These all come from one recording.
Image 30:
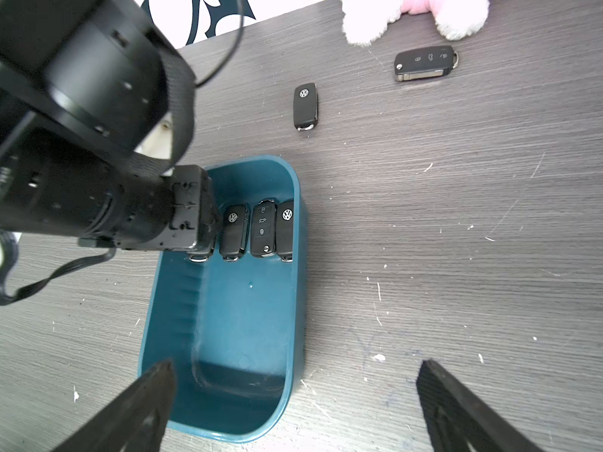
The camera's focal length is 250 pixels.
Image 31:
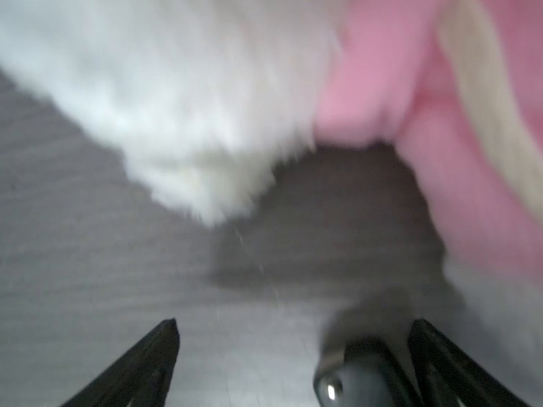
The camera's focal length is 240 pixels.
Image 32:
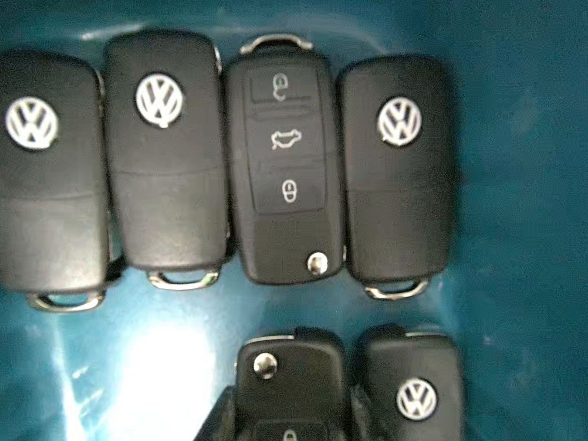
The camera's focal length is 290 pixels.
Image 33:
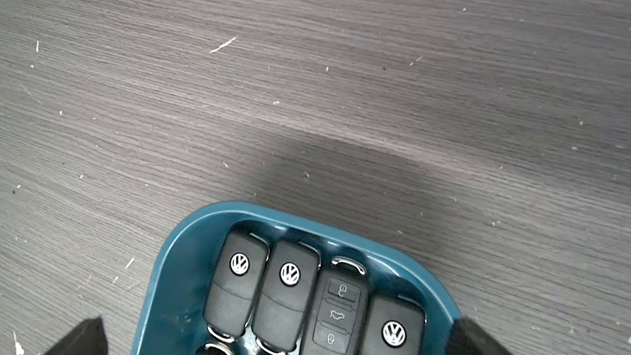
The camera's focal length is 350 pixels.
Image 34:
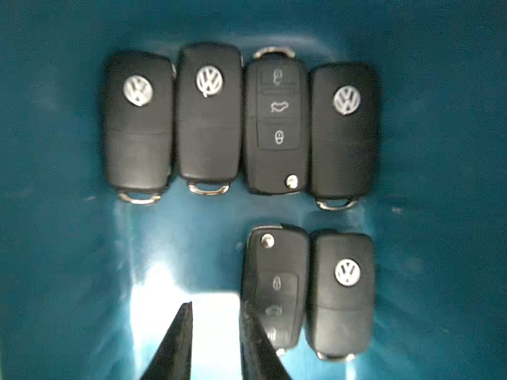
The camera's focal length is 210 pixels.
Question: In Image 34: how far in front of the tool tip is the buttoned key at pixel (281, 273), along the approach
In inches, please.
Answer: 0.3 inches

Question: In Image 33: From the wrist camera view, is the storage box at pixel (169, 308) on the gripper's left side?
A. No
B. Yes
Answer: B

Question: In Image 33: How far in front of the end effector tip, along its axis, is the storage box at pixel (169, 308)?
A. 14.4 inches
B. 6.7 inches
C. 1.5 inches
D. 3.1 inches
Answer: D

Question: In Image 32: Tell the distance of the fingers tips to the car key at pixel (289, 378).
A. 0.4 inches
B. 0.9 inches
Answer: B

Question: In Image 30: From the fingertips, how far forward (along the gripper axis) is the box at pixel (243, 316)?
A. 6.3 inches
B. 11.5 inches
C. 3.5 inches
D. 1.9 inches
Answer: A

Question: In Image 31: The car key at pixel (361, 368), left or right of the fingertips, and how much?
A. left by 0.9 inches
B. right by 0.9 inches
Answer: B

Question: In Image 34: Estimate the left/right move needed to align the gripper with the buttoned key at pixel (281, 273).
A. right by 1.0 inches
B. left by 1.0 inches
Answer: A

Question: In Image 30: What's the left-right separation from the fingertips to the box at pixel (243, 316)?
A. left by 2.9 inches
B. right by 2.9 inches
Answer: A

